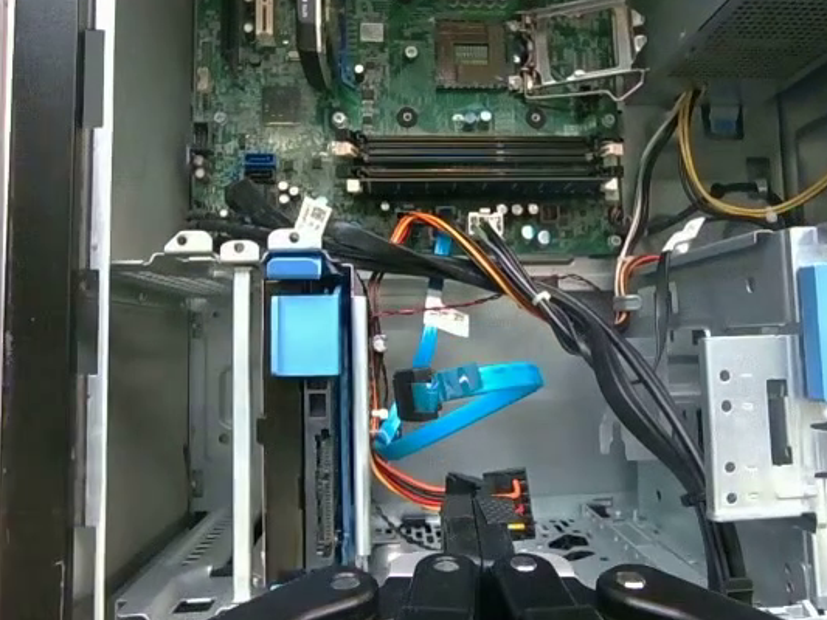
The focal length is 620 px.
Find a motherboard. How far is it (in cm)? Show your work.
Position in the image: (432, 59)
Edges: (196, 69), (636, 85)
Size in pixels = sqrt((636 - 196)^2 + (85 - 69)^2) = 440 px
Real size: about 24.6 cm
Depth = focal length * real size / size in pixels = 620 * 24.6 / 440 = 34.7 cm
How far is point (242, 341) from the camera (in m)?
0.201
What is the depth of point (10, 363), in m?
0.176
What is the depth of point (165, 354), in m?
0.305
